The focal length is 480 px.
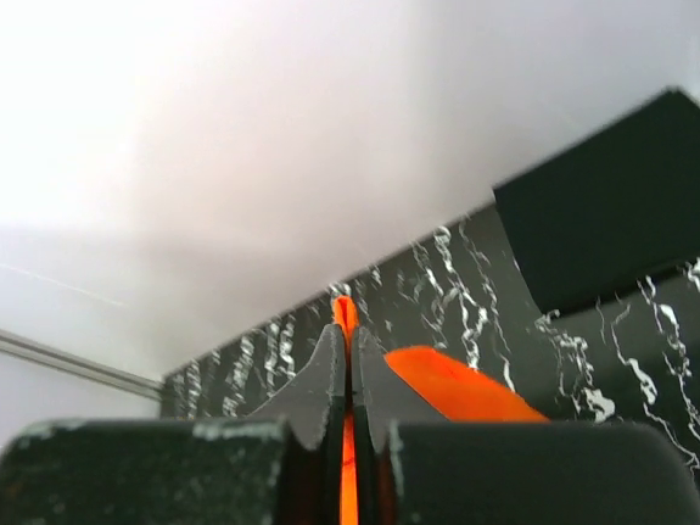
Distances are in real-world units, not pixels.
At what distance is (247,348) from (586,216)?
0.657m

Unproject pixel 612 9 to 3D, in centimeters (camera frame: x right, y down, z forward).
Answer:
(30.2, -29.1, 54.7)

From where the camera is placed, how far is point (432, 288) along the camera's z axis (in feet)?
2.471

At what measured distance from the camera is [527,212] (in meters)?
0.685

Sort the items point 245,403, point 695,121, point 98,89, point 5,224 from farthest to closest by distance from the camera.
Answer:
point 245,403 → point 5,224 → point 695,121 → point 98,89

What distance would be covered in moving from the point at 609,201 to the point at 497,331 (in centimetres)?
22.4

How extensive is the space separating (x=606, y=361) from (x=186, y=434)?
24.19 inches

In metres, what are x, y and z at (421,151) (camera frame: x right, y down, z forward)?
(0.101, -0.156, 0.674)

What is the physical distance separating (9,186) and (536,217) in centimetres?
71.6

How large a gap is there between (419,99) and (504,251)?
0.843 feet

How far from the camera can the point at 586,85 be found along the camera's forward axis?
62.4cm

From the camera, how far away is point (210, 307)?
902mm

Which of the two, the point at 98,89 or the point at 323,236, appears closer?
the point at 98,89

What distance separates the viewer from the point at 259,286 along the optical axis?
870mm

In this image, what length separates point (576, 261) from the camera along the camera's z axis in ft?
1.991

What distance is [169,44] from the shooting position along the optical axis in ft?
1.694

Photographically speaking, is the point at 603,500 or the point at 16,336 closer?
the point at 603,500

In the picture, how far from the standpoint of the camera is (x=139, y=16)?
0.491m

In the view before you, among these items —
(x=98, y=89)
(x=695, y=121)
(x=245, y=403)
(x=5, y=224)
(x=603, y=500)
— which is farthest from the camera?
(x=245, y=403)

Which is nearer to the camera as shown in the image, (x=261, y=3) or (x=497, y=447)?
(x=497, y=447)

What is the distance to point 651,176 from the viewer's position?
23.58 inches

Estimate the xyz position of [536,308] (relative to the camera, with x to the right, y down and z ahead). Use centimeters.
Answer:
(24.9, 6.2, 63.3)

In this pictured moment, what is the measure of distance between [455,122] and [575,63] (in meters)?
0.159
